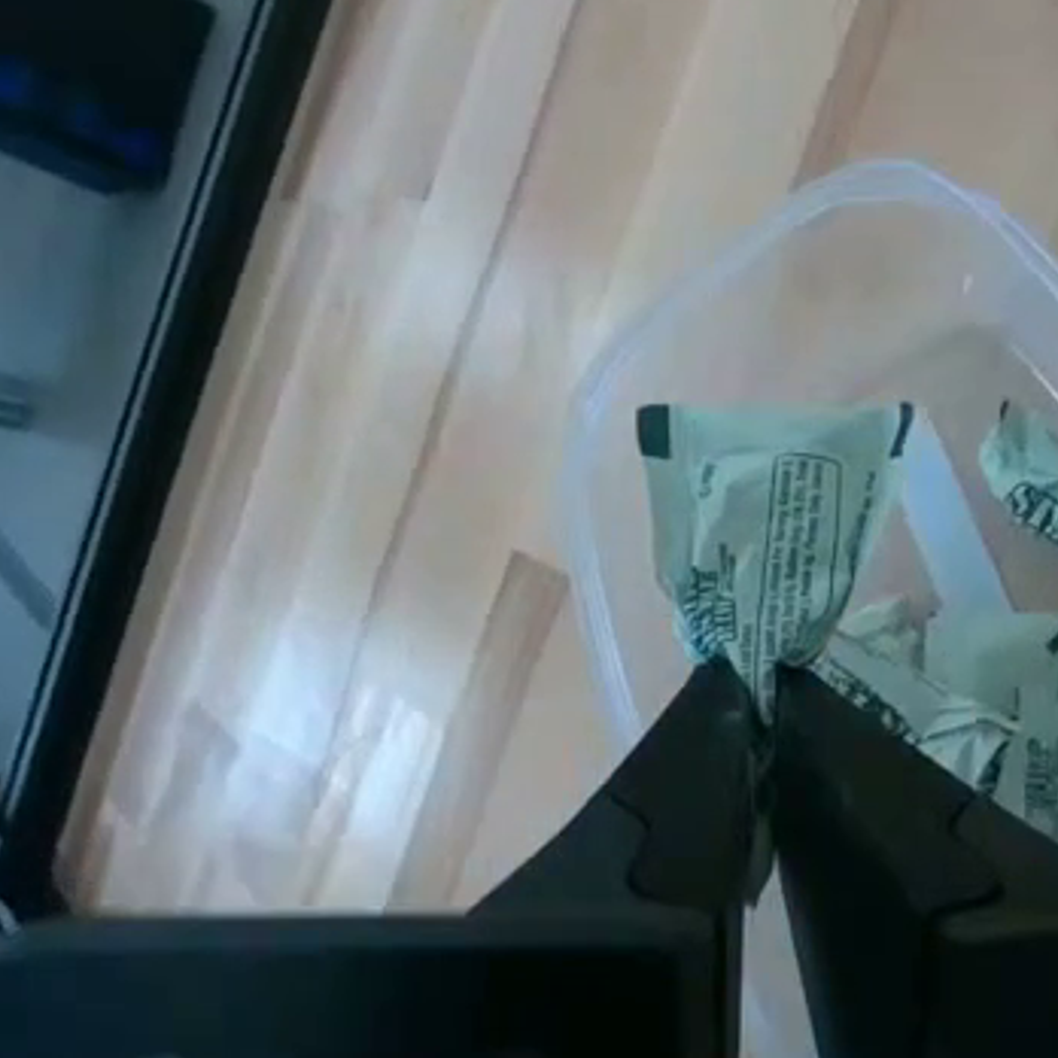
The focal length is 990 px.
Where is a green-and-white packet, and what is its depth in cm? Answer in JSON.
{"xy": [770, 484], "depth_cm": 10.6}
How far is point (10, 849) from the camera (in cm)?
36.1
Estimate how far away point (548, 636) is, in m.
0.244
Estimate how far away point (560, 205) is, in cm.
26.5
